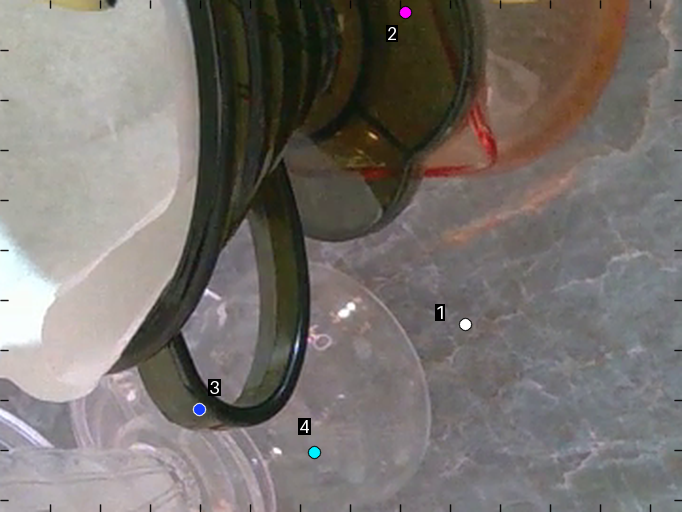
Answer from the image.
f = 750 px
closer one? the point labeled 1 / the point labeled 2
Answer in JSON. {"estimate": "point labeled 2"}
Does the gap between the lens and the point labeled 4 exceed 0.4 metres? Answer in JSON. {"estimate": false}
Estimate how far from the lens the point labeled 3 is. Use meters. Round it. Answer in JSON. {"estimate_m": 0.13}
